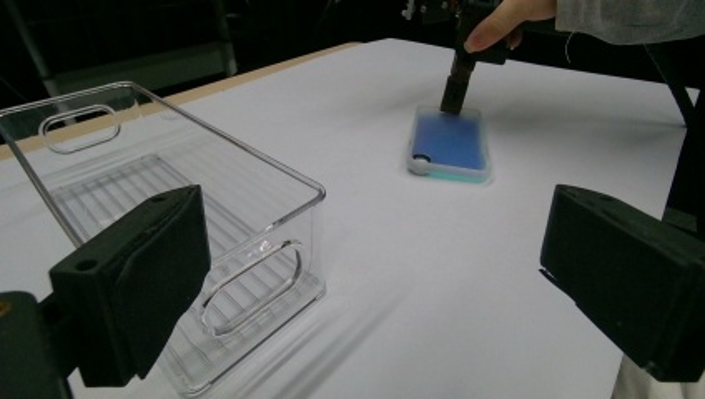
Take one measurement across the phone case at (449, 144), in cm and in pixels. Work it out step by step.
Actual span ≈ 7.7 cm
Edge pixels: (410, 142), (486, 146)
Span in the image = √((486 − 410)² + (146 − 142)²) = 76 px
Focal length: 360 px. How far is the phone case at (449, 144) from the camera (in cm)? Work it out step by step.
Depth = focal length × actual span ÷ span in the image = 360 × 7.7 ÷ 76 = 36.5 cm
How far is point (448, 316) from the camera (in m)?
0.209
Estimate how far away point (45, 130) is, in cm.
28.6
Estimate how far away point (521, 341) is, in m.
0.196
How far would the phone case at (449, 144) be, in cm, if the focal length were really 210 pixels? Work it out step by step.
Depth = focal length × actual span ÷ span in the image = 210 × 7.7 ÷ 76 = 21.3 cm
